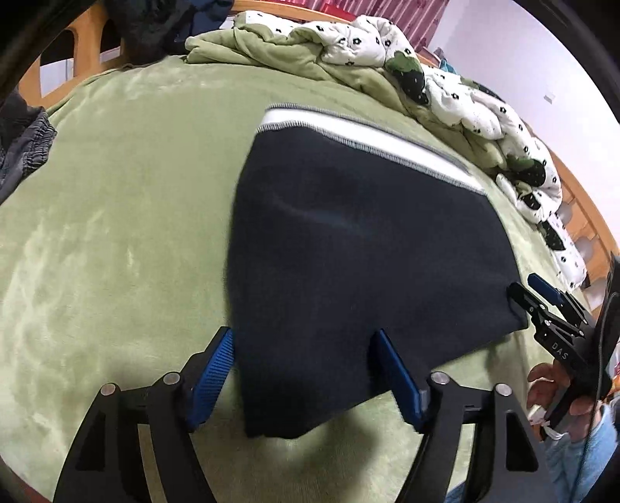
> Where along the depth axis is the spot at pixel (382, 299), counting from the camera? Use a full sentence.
The spot at pixel (382, 299) appears at a camera distance of 14.1 centimeters.
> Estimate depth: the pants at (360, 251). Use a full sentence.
The scene depth at the pants at (360, 251) is 15.3 centimeters.
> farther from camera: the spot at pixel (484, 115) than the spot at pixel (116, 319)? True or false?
true
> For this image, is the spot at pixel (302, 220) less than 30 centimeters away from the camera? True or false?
true
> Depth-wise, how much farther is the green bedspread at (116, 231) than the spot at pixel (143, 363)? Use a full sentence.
The extra depth of the green bedspread at (116, 231) over the spot at pixel (143, 363) is 3.5 centimeters.
